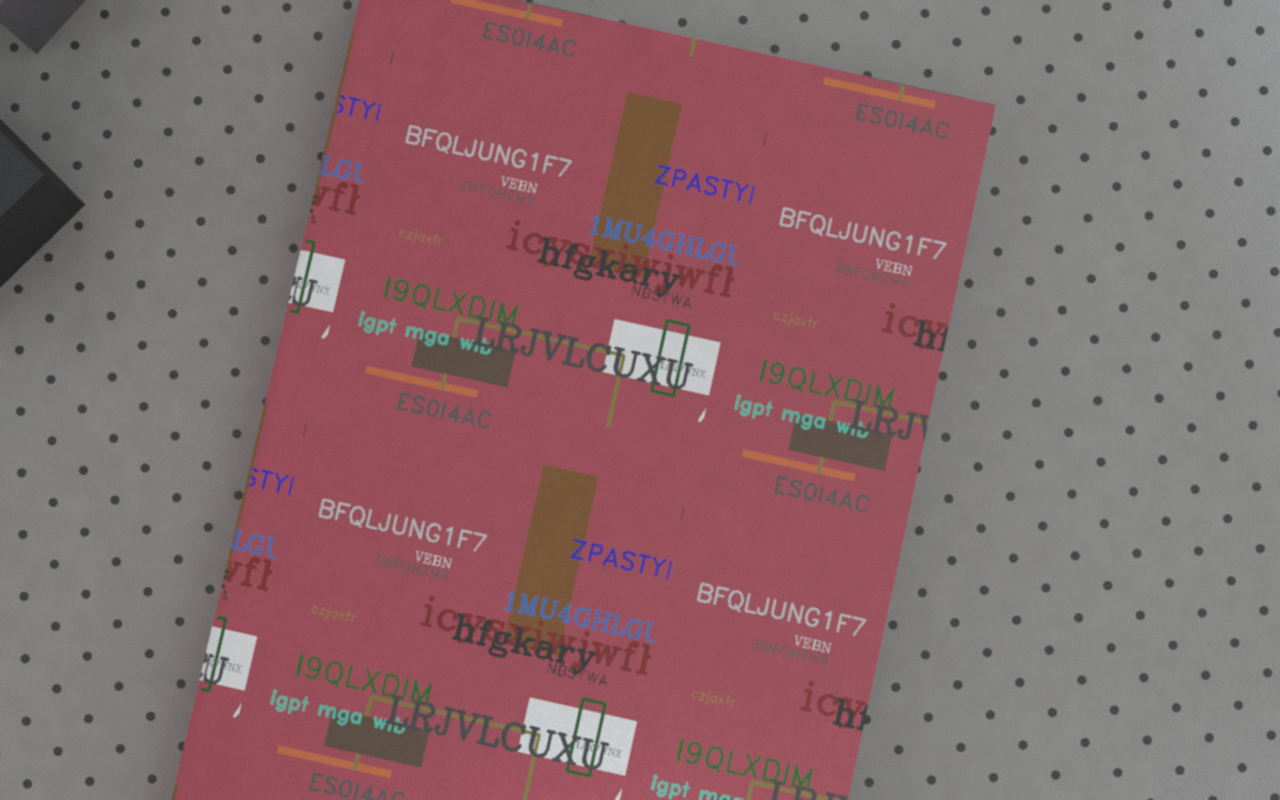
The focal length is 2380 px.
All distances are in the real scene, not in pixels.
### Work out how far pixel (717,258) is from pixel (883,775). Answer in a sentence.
That's roughly 5.5 inches.

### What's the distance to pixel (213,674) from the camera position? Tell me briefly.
Depth: 23.4 inches.

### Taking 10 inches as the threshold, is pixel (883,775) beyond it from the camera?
yes

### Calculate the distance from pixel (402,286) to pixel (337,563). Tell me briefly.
Around 2.8 inches.

